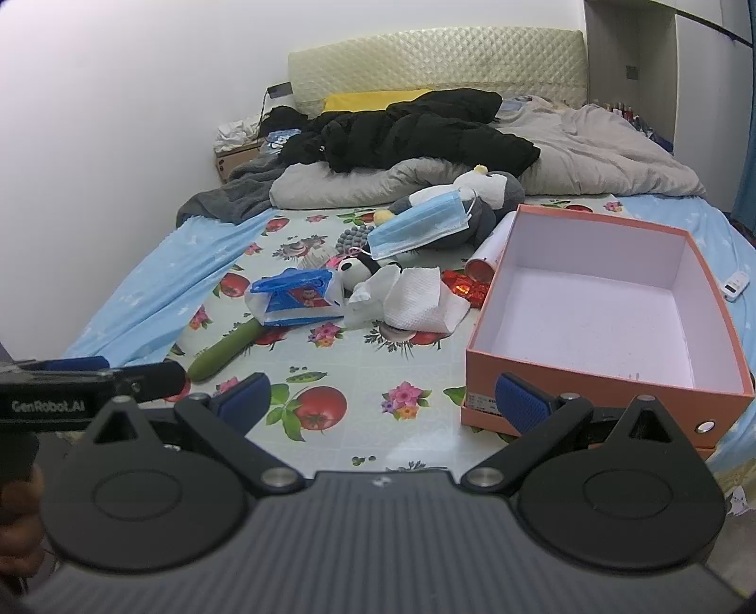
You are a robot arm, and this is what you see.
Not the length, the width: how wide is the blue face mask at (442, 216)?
6.6 centimetres

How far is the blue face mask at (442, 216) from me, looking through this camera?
Maybe 55.5 centimetres.

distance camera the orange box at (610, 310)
Roughly 46.4 centimetres.

